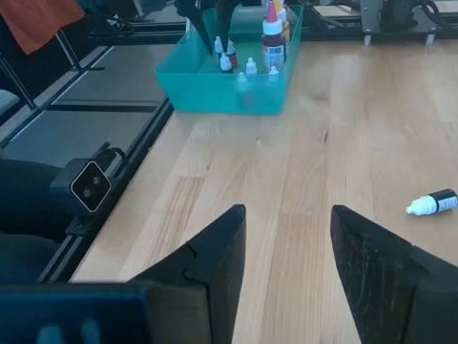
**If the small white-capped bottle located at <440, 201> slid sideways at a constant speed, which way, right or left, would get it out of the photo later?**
left

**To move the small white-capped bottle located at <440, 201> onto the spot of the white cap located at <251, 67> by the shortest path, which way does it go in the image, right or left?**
left

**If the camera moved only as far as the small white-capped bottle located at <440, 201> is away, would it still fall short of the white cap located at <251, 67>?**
yes

